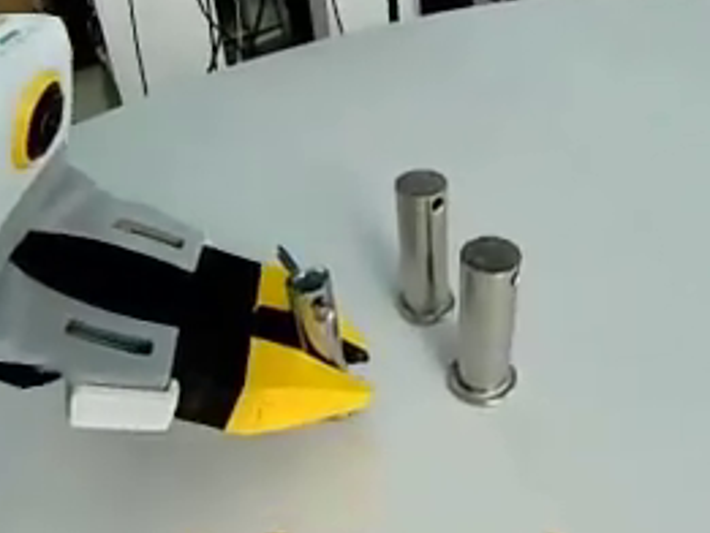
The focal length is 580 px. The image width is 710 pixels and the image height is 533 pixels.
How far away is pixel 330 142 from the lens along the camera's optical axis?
0.38 m

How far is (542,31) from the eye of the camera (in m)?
0.53

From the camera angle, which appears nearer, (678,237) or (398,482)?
(398,482)

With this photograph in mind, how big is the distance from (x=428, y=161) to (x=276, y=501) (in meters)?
0.23

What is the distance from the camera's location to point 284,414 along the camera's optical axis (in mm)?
168

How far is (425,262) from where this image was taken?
224mm

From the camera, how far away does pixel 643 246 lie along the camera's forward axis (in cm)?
26.5

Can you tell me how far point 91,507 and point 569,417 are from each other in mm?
184

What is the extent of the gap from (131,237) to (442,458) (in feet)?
0.43

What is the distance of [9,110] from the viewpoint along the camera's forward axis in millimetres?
115

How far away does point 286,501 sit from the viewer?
0.19 metres

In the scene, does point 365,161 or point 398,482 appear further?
point 365,161

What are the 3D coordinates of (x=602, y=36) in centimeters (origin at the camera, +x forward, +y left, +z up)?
(51.0, -24.6, 23.5)

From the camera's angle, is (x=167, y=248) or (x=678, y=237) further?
(x=678, y=237)

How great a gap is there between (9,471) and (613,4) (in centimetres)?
74.3

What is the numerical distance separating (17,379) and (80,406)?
2.4 centimetres

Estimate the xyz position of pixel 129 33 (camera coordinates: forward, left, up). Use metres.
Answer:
(1.774, 0.786, 0.808)

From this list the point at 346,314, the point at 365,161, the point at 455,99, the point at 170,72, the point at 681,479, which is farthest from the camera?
the point at 170,72

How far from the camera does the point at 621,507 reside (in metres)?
0.17

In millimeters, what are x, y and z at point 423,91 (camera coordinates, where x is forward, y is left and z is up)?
(425, -51, 135)

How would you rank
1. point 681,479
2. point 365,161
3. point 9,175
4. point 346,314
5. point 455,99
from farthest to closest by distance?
point 455,99, point 365,161, point 346,314, point 681,479, point 9,175

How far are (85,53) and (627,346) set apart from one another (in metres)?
3.56

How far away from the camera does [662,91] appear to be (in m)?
0.41
